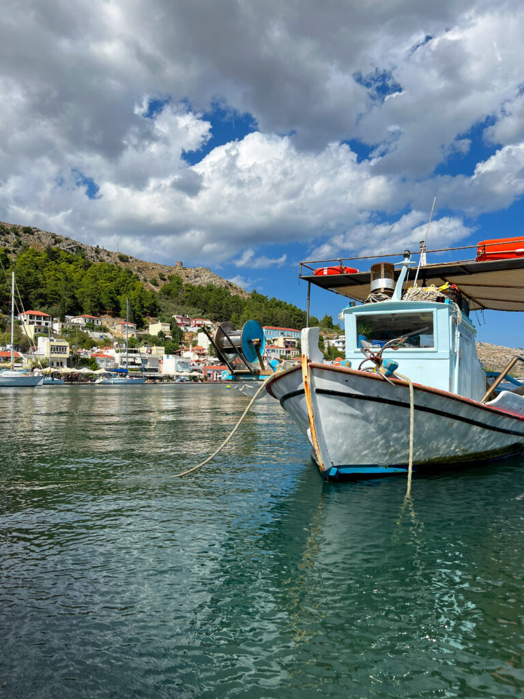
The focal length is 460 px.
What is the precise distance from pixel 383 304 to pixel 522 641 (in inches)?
265

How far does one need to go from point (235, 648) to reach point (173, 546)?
2350 mm

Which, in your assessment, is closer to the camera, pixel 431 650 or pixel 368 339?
pixel 431 650

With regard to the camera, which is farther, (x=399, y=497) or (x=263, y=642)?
(x=399, y=497)

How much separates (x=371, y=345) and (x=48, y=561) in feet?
23.2

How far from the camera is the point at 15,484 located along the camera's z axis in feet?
31.0

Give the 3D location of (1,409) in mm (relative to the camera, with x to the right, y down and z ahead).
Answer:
(-17148, 3978, 30359)

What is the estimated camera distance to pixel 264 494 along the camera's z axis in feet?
28.2

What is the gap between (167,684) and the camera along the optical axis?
3.20 m

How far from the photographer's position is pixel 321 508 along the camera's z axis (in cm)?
754

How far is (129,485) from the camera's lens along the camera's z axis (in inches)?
366

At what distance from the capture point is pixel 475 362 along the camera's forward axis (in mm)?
11578

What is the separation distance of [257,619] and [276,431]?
51.5 feet

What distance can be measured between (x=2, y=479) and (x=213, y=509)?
5350 millimetres

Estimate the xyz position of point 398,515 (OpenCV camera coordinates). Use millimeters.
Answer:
(2080, 2516, 7008)

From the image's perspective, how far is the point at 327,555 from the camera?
554 cm

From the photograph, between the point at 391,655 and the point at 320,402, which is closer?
the point at 391,655

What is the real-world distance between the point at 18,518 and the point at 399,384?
6469 millimetres

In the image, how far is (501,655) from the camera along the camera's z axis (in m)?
3.54

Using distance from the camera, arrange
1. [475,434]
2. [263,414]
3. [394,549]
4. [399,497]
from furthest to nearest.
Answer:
[263,414] > [475,434] > [399,497] > [394,549]

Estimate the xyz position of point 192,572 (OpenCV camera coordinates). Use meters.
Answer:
(-0.76, 2.43, 5.03)

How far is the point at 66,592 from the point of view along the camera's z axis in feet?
14.9

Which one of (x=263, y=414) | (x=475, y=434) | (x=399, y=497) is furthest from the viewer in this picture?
(x=263, y=414)
